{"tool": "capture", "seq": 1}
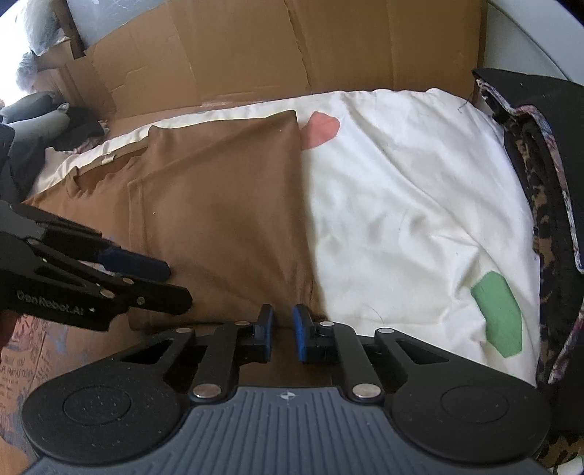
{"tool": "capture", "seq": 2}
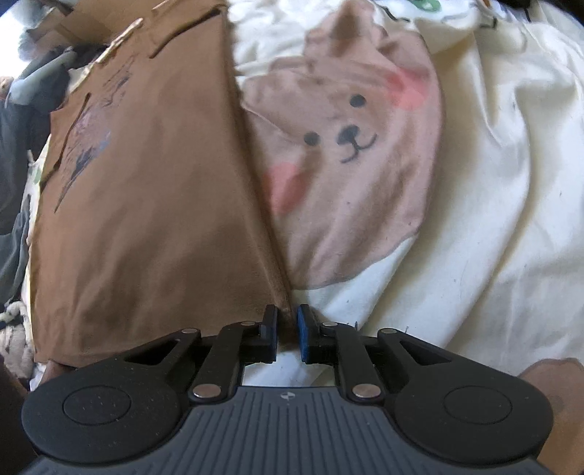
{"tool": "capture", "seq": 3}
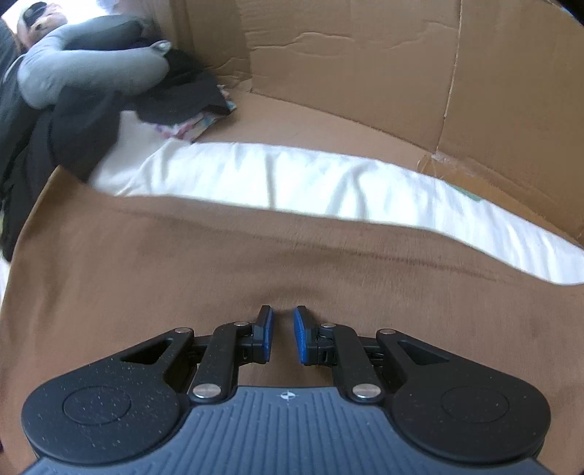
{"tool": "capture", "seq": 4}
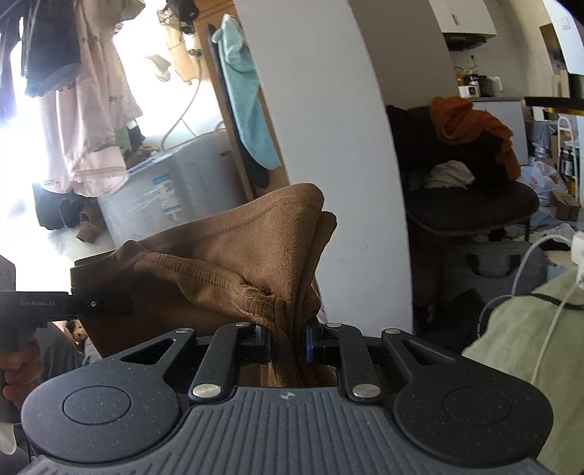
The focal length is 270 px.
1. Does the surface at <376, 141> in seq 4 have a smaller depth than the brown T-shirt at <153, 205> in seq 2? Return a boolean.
false
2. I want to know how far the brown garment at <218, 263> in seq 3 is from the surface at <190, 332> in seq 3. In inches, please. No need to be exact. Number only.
4
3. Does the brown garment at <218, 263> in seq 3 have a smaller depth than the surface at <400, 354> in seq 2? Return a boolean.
false
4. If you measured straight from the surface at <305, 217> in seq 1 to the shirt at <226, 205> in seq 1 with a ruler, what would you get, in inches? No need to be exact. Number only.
3
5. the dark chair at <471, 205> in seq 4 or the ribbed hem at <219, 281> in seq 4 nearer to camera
ribbed hem
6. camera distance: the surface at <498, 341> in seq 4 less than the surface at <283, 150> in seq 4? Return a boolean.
true
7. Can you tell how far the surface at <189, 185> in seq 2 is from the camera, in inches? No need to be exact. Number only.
8
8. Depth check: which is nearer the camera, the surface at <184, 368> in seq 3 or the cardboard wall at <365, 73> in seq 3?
surface at <184, 368> in seq 3
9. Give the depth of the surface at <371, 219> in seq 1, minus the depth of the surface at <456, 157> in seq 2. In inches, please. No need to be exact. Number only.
3
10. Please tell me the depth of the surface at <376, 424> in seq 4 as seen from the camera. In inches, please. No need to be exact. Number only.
2
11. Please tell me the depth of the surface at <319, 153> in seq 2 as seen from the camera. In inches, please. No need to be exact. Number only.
6
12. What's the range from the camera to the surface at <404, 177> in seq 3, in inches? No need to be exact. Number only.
8
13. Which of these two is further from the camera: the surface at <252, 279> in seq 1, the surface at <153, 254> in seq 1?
surface at <153, 254> in seq 1
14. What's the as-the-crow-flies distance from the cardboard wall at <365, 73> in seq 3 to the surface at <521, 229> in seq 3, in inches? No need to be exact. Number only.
9
